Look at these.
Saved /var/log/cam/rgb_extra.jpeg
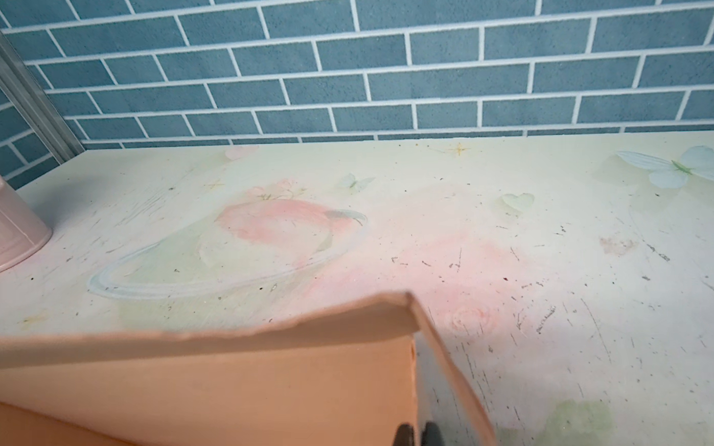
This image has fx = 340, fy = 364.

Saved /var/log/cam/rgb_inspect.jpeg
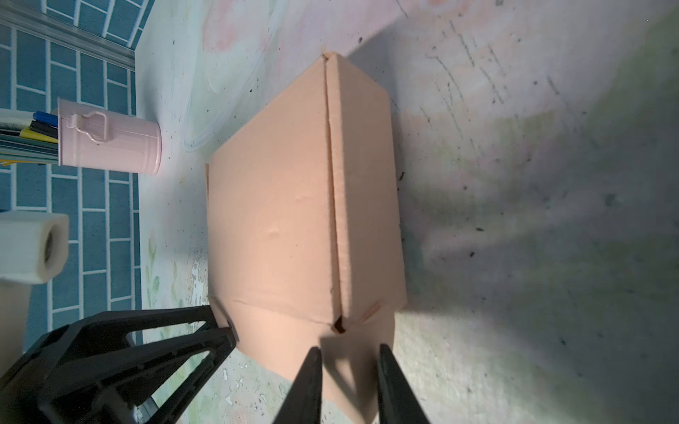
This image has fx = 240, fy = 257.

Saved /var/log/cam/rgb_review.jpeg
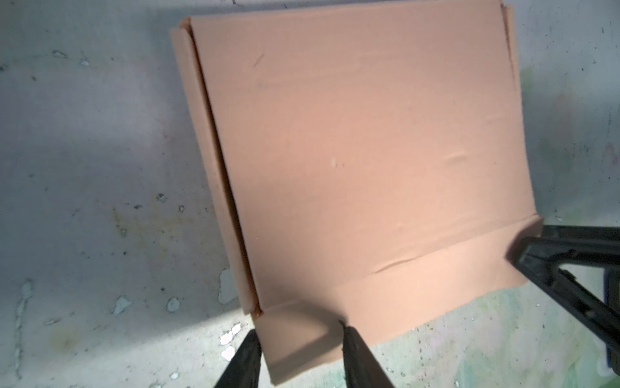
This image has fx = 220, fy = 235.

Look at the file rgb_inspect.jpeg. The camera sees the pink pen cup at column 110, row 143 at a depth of 374 mm.
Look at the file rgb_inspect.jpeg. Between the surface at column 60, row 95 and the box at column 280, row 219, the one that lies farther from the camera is the surface at column 60, row 95.
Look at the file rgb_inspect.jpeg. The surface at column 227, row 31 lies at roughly 266 mm from the camera.
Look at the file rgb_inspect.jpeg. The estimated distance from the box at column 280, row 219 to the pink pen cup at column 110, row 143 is 438 mm.
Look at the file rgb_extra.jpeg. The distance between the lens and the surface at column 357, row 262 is 328 mm.
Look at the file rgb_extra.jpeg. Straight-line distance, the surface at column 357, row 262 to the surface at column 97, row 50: 553 mm.
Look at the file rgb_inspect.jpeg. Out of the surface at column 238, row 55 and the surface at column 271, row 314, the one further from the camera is the surface at column 238, row 55.
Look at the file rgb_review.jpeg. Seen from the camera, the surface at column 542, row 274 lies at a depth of 110 mm.
